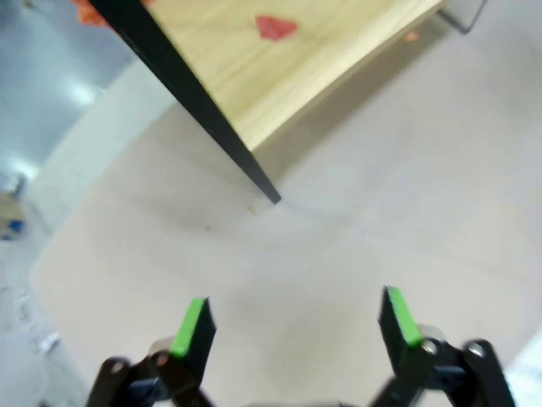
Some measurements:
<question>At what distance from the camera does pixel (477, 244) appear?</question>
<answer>Approximately 32.1 cm</answer>
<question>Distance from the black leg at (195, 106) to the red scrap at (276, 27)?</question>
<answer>Approximately 13.9 cm</answer>
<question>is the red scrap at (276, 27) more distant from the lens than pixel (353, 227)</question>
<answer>No</answer>
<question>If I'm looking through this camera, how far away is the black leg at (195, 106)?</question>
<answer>Approximately 12.0 cm</answer>
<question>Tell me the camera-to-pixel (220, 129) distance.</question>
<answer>Approximately 14.8 cm</answer>
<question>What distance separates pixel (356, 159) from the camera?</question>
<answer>Approximately 35.6 cm</answer>
